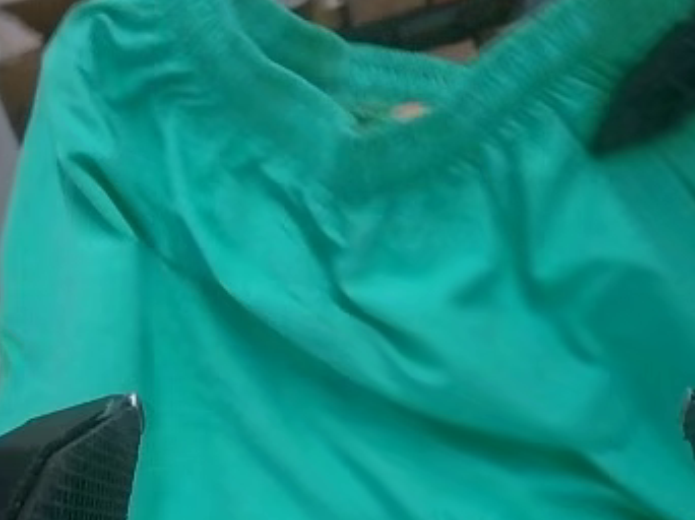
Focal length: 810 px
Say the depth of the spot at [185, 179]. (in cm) 29.7 cm.
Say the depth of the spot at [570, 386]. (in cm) 29.6 cm.
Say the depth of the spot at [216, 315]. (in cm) 29.7 cm.
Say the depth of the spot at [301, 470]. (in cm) 29.4 cm.
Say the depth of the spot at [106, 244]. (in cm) 27.5 cm.
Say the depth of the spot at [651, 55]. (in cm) 28.1 cm.
